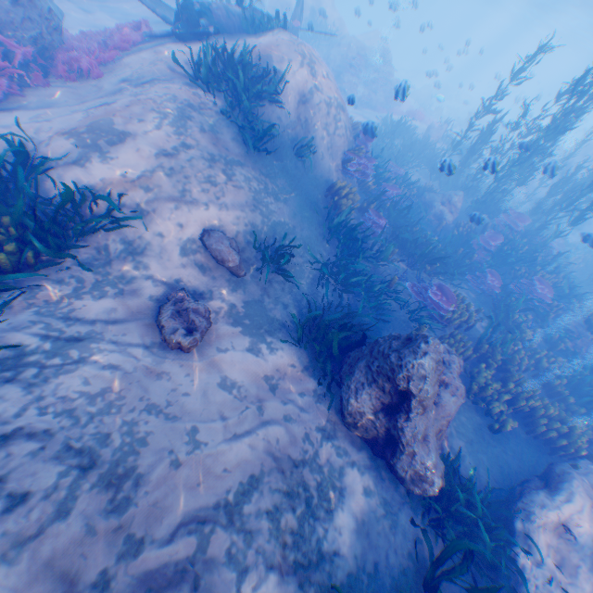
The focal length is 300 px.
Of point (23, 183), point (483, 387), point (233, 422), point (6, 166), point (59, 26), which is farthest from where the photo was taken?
point (59, 26)

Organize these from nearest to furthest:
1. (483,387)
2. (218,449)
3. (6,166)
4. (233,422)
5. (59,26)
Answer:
(218,449), (233,422), (6,166), (483,387), (59,26)

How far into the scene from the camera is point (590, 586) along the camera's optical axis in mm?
5457

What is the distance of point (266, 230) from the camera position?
809cm

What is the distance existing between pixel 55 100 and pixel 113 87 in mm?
1550

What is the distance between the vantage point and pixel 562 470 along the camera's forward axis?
21.1 ft

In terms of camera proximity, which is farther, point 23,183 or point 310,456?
point 23,183

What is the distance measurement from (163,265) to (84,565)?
16.0 feet

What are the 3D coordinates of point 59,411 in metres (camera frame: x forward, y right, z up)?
(3.68, -2.94, -1.43)

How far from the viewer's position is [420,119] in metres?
22.9

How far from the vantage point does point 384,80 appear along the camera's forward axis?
2403cm

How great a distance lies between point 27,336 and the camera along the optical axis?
14.5 ft

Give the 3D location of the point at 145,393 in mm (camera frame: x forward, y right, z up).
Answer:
(4395, -2232, -1435)

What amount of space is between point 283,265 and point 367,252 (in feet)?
10.2

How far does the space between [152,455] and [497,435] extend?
7984mm

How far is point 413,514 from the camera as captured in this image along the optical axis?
5227 millimetres

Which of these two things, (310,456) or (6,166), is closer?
(310,456)

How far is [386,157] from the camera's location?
16906mm

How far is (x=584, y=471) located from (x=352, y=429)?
612 cm

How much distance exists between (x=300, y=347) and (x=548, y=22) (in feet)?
208

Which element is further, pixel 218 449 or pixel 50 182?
pixel 50 182

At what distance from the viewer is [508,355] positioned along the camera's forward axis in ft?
28.9

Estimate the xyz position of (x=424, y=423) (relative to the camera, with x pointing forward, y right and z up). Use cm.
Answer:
(523, 227, -225)
